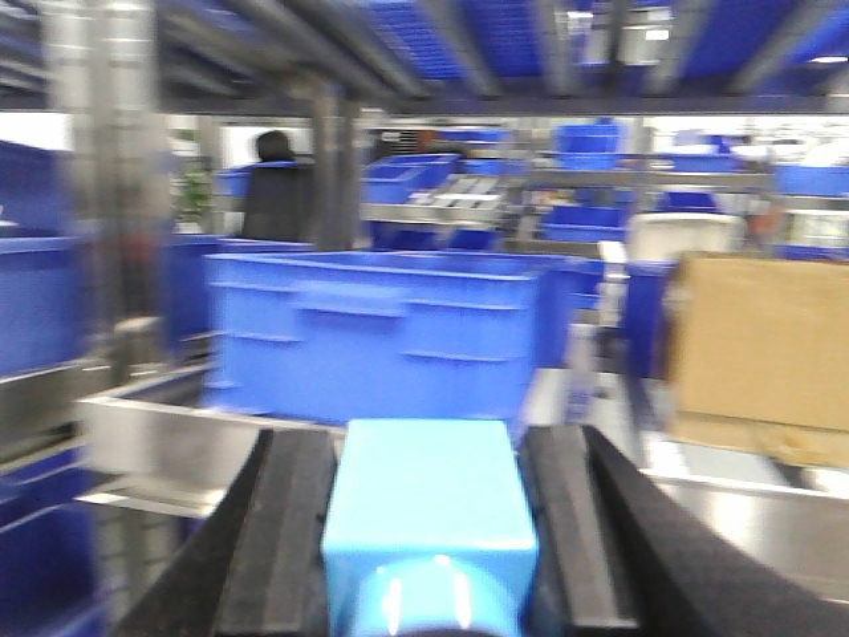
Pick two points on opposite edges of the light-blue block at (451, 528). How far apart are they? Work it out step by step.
Real span ≈ 2.9 cm
Edges: (324, 528), (533, 528)
Span in pixels = 533 - 324 = 209 px
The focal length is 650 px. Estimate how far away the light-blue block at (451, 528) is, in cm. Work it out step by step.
Distance = focal length × real span / span in pixels = 650 × 2.9 / 209 = 9.0 cm
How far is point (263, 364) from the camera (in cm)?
67.8
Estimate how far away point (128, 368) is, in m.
0.724
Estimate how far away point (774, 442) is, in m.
0.643
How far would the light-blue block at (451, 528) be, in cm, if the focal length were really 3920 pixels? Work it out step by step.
Distance = focal length × real span / span in pixels = 3920 × 2.9 / 209 = 54.4 cm
